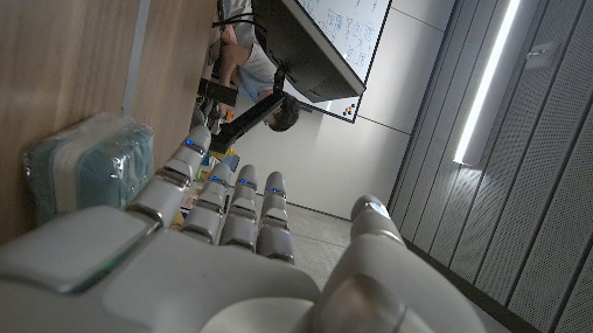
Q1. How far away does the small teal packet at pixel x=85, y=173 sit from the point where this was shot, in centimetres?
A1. 14.7 centimetres.

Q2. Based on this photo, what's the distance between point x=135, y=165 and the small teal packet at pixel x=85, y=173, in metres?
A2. 0.034 metres.

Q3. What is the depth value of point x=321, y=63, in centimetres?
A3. 65.3 centimetres.

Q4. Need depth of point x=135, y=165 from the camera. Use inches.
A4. 7.1 inches.

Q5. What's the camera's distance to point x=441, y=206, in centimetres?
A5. 181.2 centimetres.

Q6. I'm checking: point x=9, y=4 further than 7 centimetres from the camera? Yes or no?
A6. Yes.

